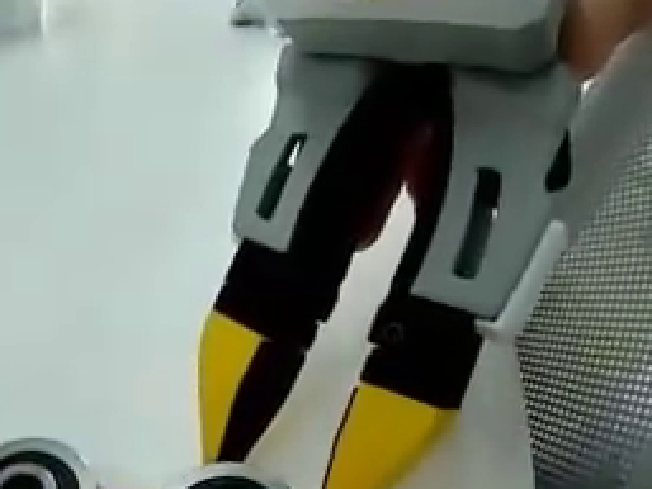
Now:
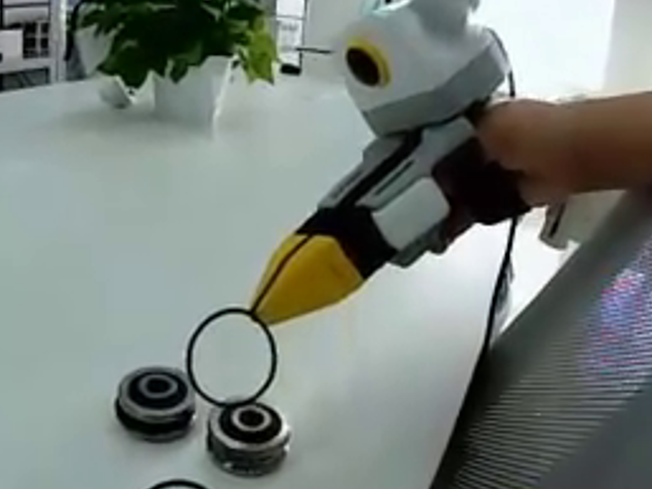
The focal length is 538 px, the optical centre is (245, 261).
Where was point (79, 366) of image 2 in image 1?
out of view
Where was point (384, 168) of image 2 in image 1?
moved
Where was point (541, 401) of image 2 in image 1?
[626, 307]
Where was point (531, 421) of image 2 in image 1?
[621, 341]
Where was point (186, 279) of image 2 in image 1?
[34, 240]
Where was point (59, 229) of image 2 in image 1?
out of view
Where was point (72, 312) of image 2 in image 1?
out of view
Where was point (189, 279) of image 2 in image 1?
[38, 238]
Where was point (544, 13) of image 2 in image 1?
out of view
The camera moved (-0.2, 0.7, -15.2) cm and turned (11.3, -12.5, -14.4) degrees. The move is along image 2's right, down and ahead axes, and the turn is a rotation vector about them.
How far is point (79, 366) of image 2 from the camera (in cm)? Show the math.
In image 1: out of view, so can't triangulate
Depth by eye ≈ 31.1 cm
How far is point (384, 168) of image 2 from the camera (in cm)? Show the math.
In image 1: it moved, so can't triangulate
Depth by eye ≈ 27.4 cm
